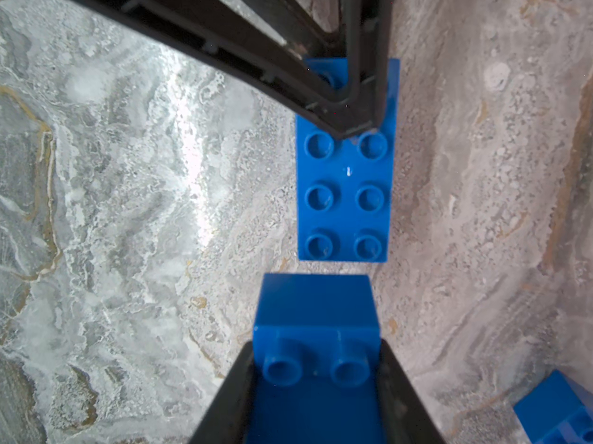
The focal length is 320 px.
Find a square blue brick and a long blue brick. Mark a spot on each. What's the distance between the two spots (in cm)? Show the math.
Square blue brick: pixel (316, 306), depth: about 8.4 cm
Long blue brick: pixel (348, 196), depth: about 10.4 cm
Gap across the image: about 2.8 cm
Depth gap = 10.4 - 8.4 = 2.0 cm
Distance = sqrt(gap across the image^2 + depth gap^2) = sqrt(2.8^2 + 2.0^2) = 3.4 cm
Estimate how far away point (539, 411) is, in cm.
16.0
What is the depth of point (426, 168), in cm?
14.0
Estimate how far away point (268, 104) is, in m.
0.138
